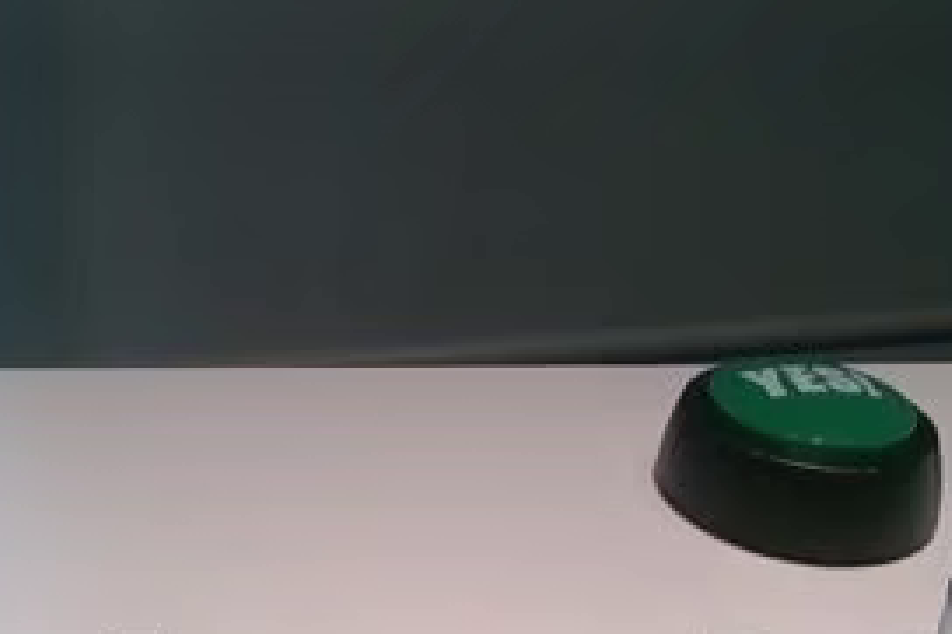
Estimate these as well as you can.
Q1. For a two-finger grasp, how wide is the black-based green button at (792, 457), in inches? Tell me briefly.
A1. I'd say 3.2 inches.

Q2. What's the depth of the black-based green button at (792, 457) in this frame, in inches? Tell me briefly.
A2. I'd say 15.7 inches.

